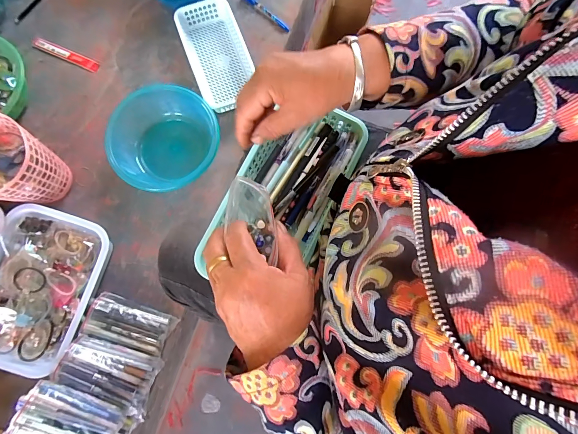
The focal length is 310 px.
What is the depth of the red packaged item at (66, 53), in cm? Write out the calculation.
Edges: (33, 40), (99, 68)
Physical size ≈ 17.0 cm
Apparent size = √((99 − 33)² + (68 − 40)²) = 72 px
Depth = focal length × physical size / apparent size = 310 × 17.0 / 72 = 73.2 cm
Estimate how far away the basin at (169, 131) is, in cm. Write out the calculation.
Edges: (104, 137), (220, 137)
Physical size ≈ 24.5 cm
Apparent size = 220 − 104 = 116 px
Depth = focal length × physical size / apparent size = 310 × 24.5 / 116 = 65.5 cm
